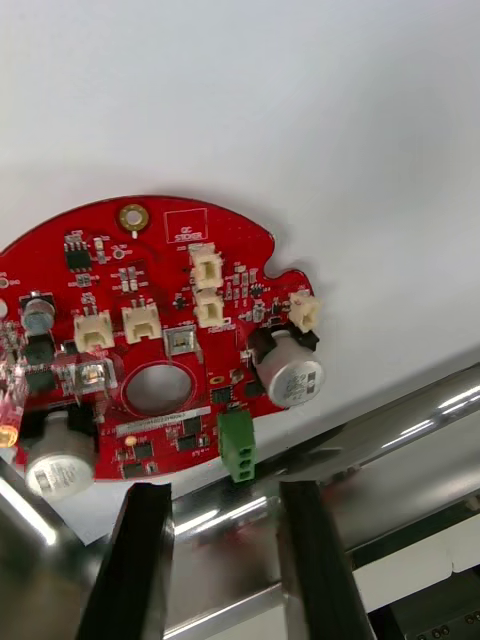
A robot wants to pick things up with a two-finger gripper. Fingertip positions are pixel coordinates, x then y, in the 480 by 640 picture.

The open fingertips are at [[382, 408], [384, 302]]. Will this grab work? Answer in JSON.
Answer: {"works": false, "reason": "misses"}

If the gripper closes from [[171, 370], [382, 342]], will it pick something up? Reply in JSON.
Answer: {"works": true}

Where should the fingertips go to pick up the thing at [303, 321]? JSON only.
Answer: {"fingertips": [[197, 350], [356, 355]]}

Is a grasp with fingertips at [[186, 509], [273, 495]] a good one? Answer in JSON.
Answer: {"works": false, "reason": "misses"}

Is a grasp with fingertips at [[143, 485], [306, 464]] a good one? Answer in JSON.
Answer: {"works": false, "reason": "slips"}

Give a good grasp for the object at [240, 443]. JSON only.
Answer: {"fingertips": [[183, 446], [282, 432]]}

